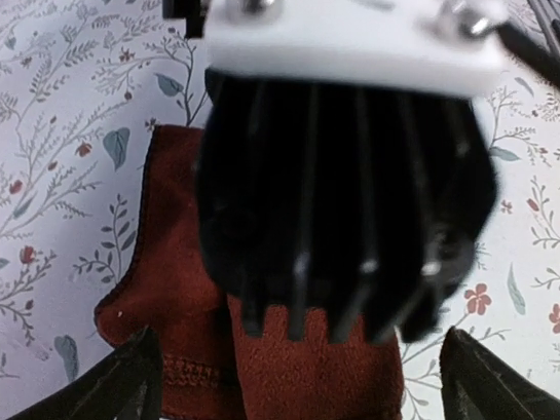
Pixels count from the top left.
**Question:** does the dark red towel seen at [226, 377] fall within 30 millimetres of gripper tips
**Answer:** No.

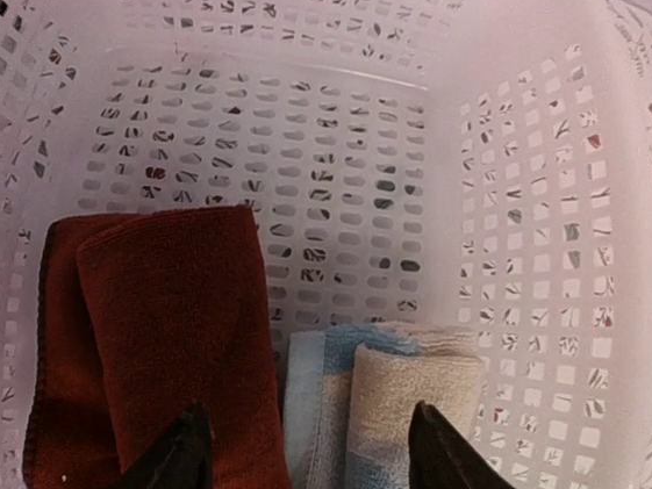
**Question:** does the towel seen at [321, 356] fall within 95 millimetres of gripper tips
**Answer:** Yes.

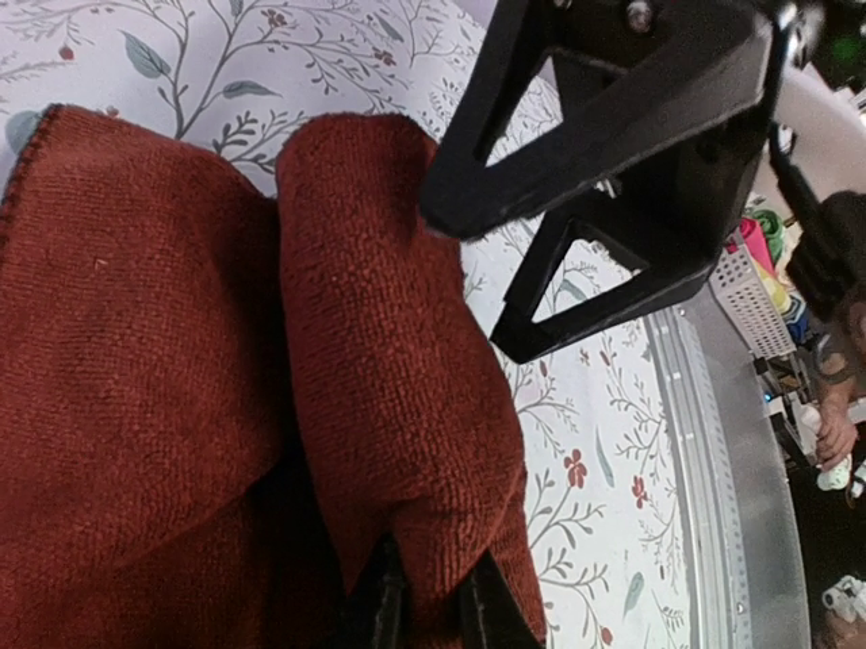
**Question:** does the towel seen at [253, 384] fall within 79 millimetres of gripper tips
**Answer:** Yes.

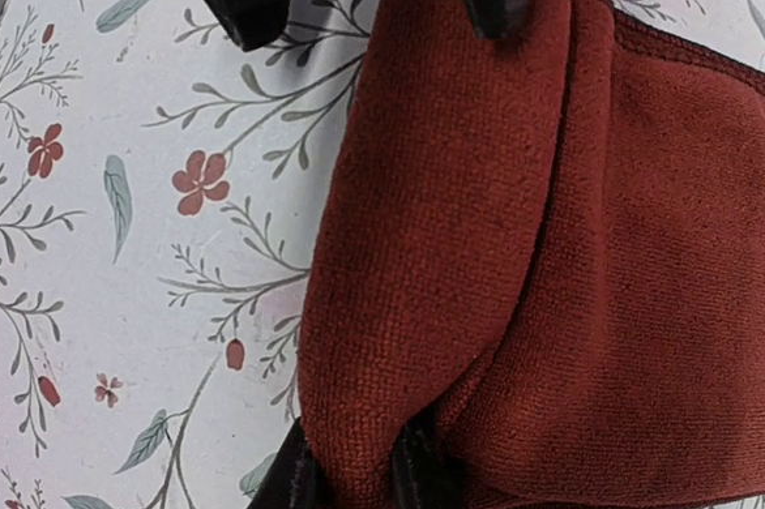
**Question:** does the dark red towel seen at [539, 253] fall within 100 millimetres of gripper tips
**Answer:** Yes.

